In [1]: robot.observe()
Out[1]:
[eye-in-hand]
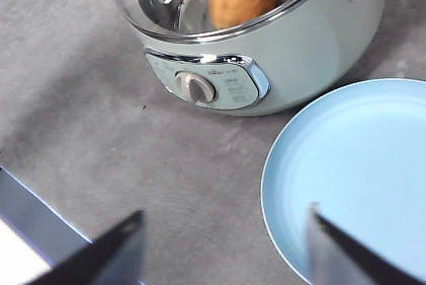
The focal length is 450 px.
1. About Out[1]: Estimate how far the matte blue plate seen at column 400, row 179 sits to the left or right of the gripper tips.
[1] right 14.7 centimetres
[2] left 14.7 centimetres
[1]
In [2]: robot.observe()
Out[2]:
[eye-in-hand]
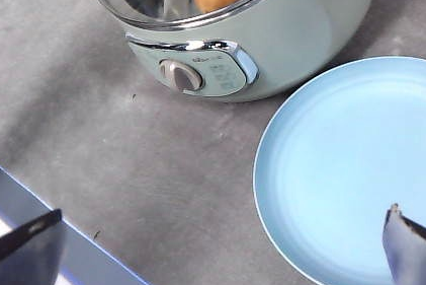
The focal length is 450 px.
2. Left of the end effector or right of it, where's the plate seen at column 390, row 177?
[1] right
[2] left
[1]
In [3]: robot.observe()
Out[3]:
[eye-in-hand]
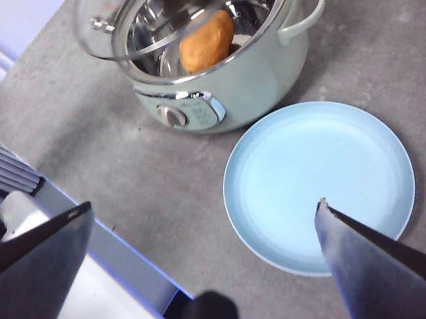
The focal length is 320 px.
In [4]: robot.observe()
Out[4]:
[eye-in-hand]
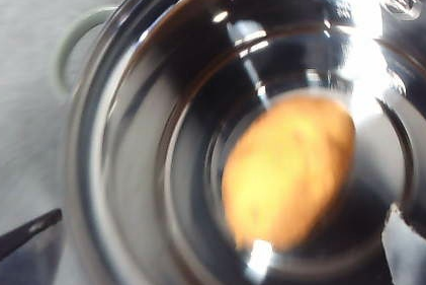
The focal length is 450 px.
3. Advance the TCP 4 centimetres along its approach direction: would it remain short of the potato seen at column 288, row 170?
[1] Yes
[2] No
[1]
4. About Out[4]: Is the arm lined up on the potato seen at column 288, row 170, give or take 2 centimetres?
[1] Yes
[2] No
[2]
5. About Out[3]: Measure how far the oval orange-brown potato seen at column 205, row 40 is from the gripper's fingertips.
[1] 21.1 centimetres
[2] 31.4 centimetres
[2]
